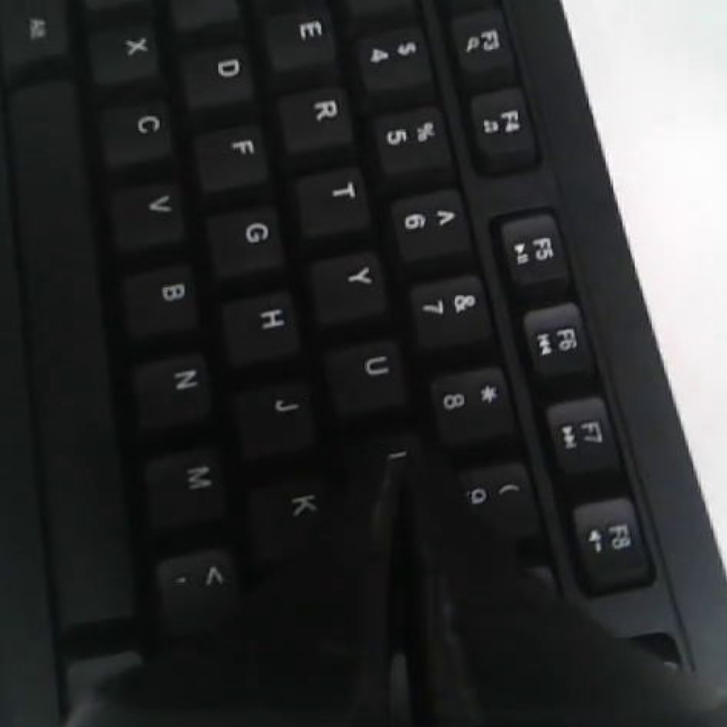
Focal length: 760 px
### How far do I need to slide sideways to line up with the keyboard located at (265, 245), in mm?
left by 27

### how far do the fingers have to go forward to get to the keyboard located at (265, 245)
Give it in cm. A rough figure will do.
5

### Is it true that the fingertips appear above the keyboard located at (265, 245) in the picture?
no

